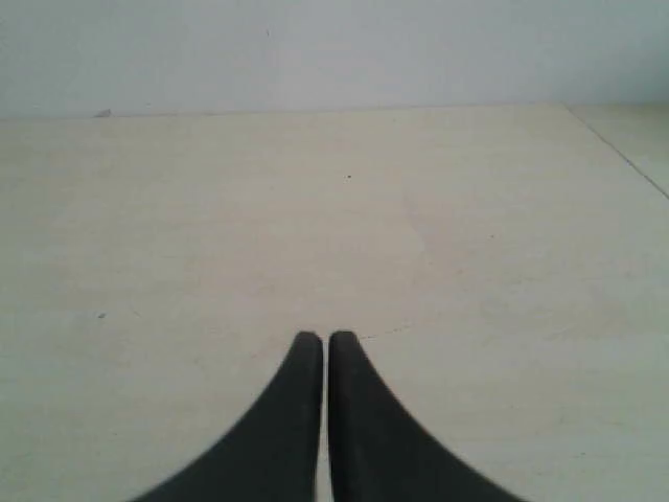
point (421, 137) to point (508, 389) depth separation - 26.5cm
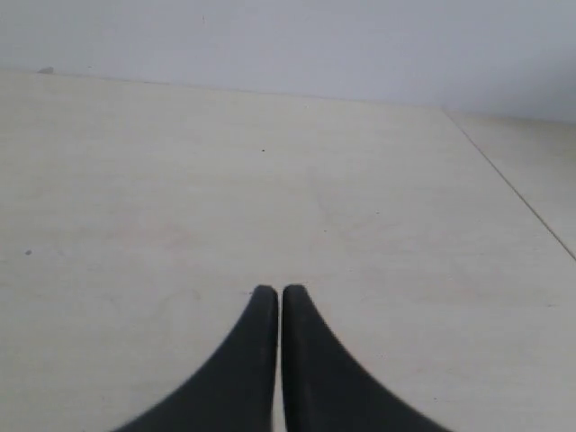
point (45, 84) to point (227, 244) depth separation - 18.8cm
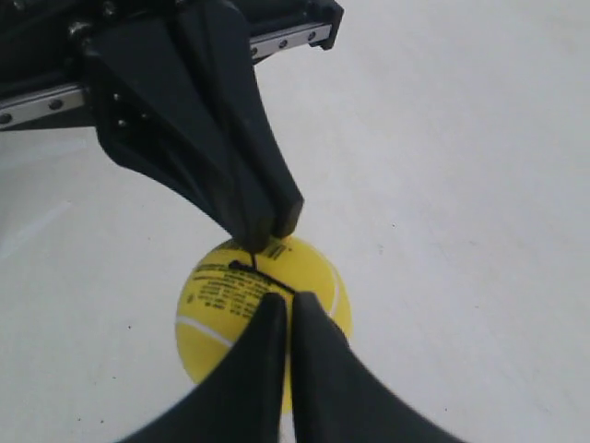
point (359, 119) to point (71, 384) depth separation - 14.4cm
